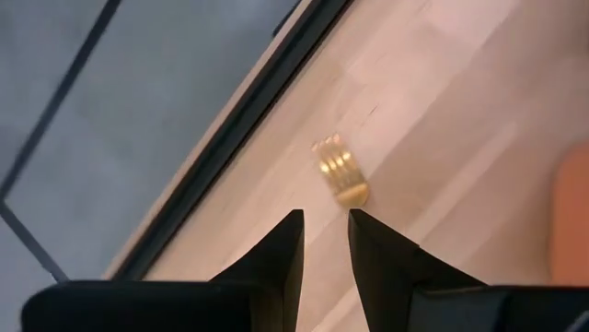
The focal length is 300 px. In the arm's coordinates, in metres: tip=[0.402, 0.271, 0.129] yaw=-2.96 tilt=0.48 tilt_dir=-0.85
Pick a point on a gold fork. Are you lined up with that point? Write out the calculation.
Gold fork: at (341, 172)
Where the gripper would land: (353, 202)
Error right in the picture ≈ -0.009 m
Error up in the picture ≈ 0.024 m
Picture right, in the arm's axes = (cos(yaw), sin(yaw)) = (cos(-2.96), sin(-2.96)) = (-0.984, -0.181)
Picture up, in the arm's axes = (-sin(yaw), cos(yaw)) = (0.181, -0.984)
Move = error right × picture right + error up × picture up = -0.009 × (-0.984, -0.181) + 0.024 × (0.181, -0.984) = (0.013, -0.022) m
Goal = tip + move = (0.402, 0.271) + (0.013, -0.022) = (0.415, 0.249) m
Length of the move = √(0.013² + (-0.022)²) = 0.026 m
Lined up (within 0.02 m)? 0.026 ≥ 0.02, so no
